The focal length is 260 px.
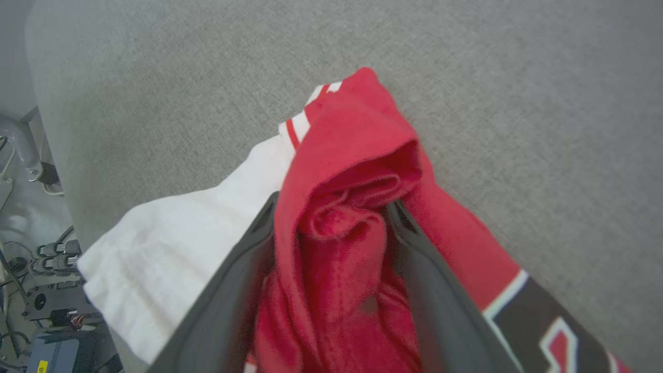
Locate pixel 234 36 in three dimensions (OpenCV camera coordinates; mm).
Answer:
(-68, -106, 182)

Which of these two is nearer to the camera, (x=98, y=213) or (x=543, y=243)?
(x=543, y=243)

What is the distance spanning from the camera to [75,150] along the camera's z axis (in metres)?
0.196

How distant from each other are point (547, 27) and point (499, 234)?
0.429 ft

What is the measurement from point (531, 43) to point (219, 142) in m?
0.193

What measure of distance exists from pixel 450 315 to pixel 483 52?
14.7 cm

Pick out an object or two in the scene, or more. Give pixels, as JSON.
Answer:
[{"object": "garment", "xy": [358, 150]}]

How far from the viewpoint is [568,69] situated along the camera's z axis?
0.432 feet

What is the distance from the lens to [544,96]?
128mm

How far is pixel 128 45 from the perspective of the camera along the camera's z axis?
8.14 inches

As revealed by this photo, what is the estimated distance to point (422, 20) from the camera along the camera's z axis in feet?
0.516

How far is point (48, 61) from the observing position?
242 mm

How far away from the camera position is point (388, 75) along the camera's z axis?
5.80 inches

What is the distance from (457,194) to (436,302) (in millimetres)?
69

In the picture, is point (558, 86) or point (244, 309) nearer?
point (244, 309)

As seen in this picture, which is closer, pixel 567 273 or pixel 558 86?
pixel 567 273

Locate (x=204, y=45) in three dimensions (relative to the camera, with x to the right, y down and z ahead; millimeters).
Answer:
(-92, -101, 185)

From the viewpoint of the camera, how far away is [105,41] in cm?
21.8
